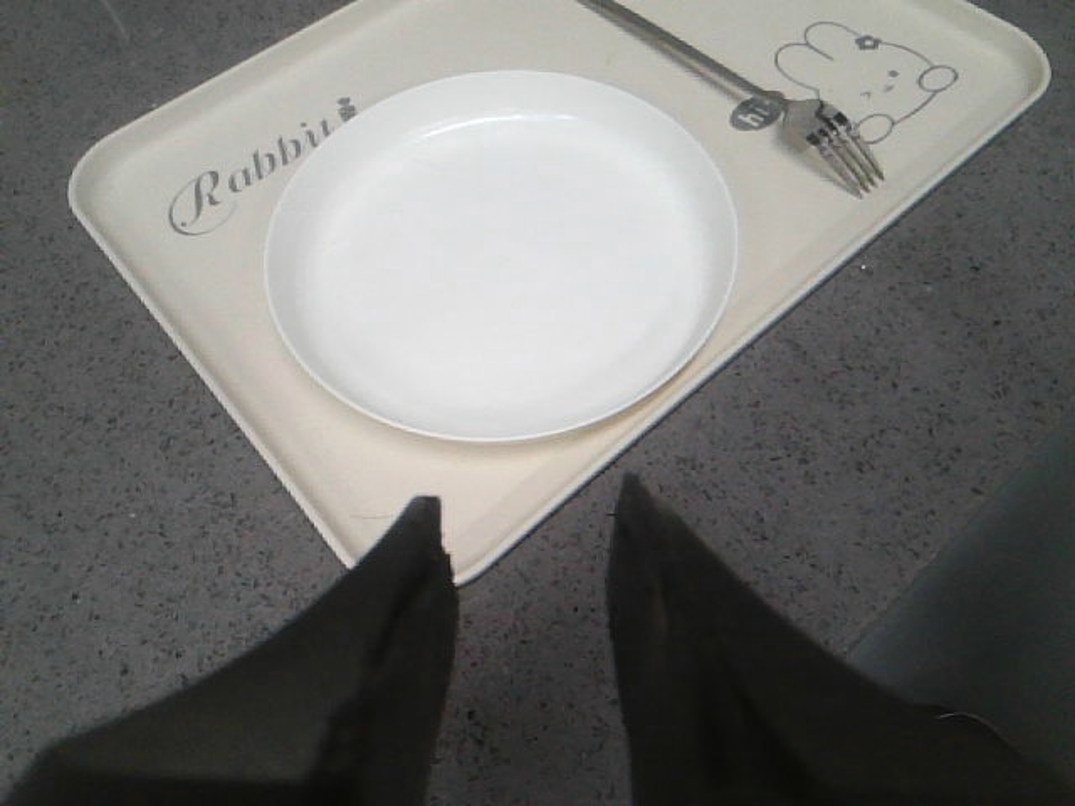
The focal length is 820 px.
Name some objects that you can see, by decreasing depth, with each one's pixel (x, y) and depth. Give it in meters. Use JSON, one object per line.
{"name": "beige tray", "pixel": [180, 198], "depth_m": 0.367}
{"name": "silver fork", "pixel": [817, 123], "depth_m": 0.350}
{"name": "white plate", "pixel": [504, 256], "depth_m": 0.339}

